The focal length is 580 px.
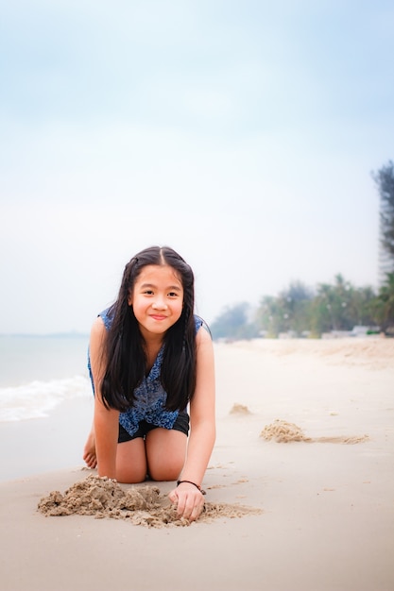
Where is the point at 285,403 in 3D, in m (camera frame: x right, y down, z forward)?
(0.88, 1.08, 5.77)

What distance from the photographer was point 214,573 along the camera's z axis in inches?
65.4

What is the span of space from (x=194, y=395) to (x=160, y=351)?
0.29m

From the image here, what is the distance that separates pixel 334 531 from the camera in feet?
6.48

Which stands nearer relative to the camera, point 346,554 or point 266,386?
point 346,554

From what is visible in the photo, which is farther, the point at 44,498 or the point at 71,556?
the point at 44,498

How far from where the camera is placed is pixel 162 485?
2.97 meters

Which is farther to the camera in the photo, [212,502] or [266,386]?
[266,386]

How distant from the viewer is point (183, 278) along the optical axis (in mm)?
2666

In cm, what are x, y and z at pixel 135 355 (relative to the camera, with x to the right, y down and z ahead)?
(-30, 29, 282)

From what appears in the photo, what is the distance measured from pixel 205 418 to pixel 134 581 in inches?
42.9

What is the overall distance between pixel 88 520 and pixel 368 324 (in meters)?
40.5

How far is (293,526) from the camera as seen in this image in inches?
81.0

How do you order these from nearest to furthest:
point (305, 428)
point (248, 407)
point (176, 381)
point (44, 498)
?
point (44, 498) < point (176, 381) < point (305, 428) < point (248, 407)

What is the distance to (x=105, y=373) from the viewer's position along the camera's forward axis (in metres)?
2.74

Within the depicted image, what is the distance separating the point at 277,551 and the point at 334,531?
0.92 ft

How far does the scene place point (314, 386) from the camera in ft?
23.9

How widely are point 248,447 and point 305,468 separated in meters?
0.80

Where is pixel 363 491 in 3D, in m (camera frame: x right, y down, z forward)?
(0.71, 0.84, 2.47)

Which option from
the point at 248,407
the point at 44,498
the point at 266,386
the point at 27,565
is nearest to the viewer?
the point at 27,565

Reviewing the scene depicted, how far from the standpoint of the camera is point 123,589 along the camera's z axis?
5.14ft

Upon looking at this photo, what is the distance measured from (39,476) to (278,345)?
24.7m

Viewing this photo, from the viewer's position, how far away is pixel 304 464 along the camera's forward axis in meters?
3.08
